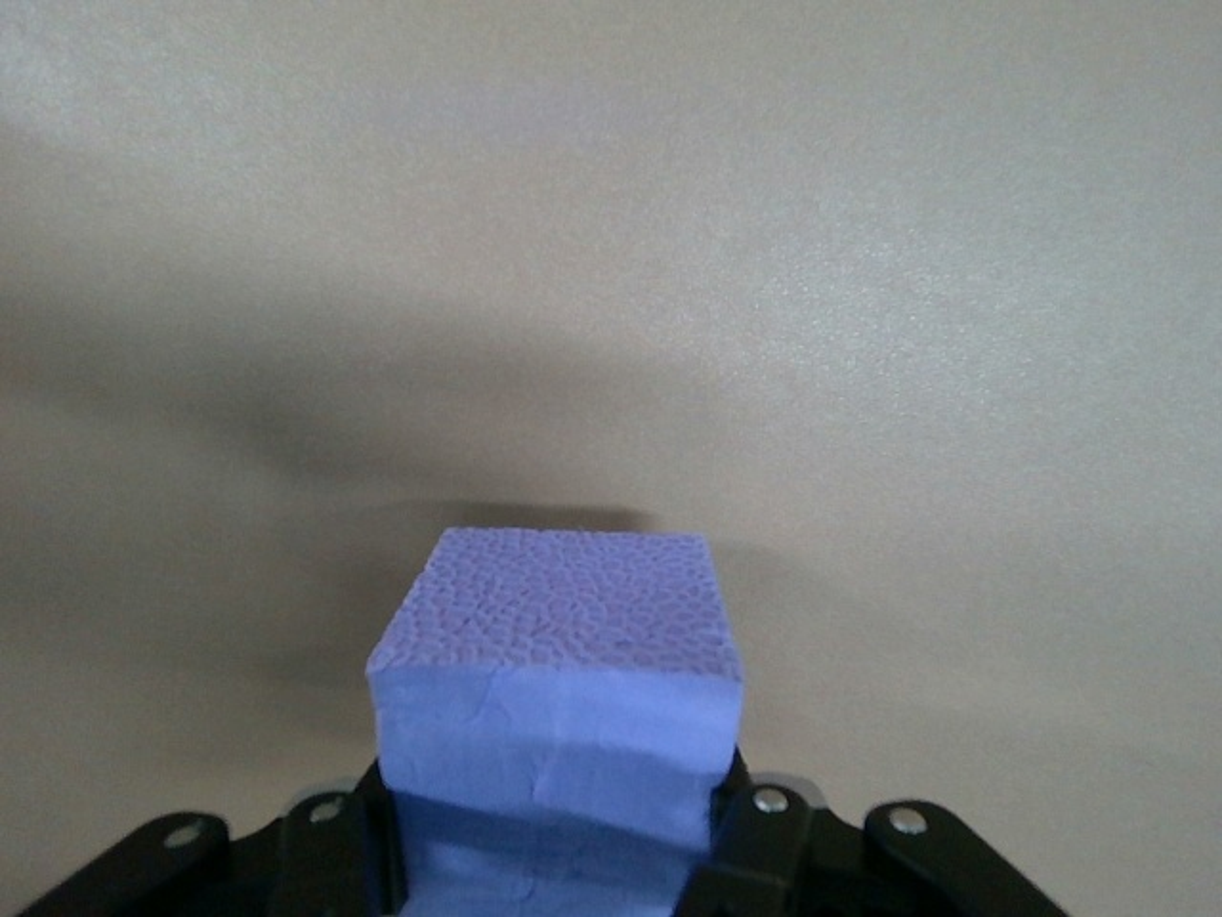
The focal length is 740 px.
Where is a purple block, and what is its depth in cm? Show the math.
Location: (558, 673)
Edge pixels: (375, 702), (741, 702)
Span in the image = 741 − 375 = 366 px
Actual span ≈ 5.4 cm
Distance = focal length × actual span ÷ span in the image = 740 × 5.4 ÷ 366 = 10.9 cm
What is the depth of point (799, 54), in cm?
17.6
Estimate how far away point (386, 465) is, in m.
0.194
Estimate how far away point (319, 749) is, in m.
0.208
